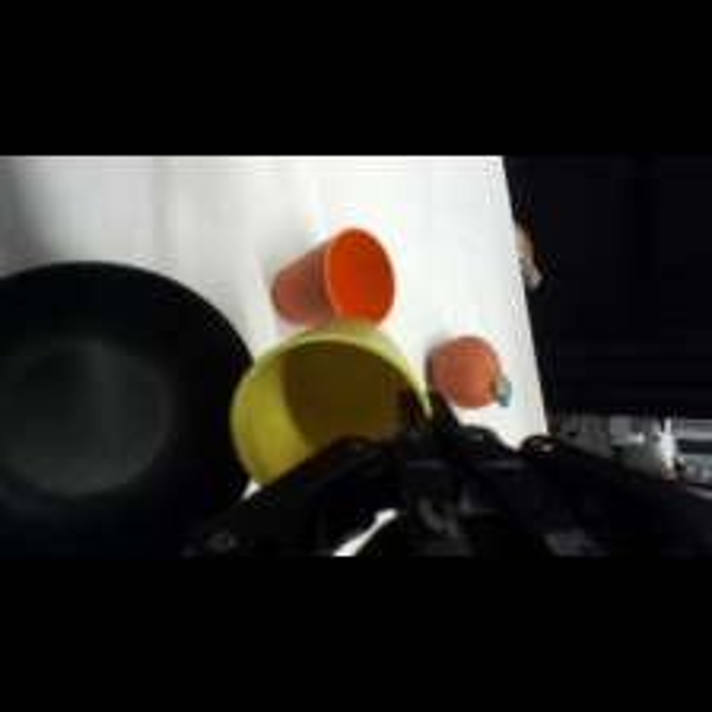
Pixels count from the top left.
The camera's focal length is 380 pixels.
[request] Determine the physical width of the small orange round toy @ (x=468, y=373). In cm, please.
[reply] 8.3 cm
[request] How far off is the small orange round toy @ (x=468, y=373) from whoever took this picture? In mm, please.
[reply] 454 mm
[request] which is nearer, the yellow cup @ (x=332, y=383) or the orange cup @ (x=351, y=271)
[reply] The yellow cup
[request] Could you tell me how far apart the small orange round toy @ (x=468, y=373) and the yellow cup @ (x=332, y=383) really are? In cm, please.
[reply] 28.8 cm
